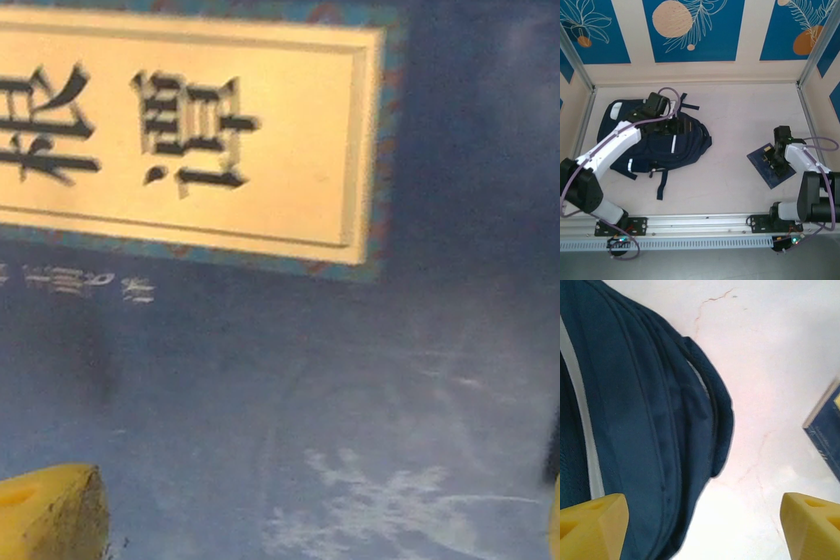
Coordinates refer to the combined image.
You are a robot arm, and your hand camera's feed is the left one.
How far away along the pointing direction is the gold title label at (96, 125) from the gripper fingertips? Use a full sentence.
Along the gripper's pointing direction, the gold title label at (96, 125) lies ahead of the fingertips by 1.1 centimeters.
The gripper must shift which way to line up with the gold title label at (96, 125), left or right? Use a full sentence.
For alignment with the gold title label at (96, 125), the direction of travel is left.
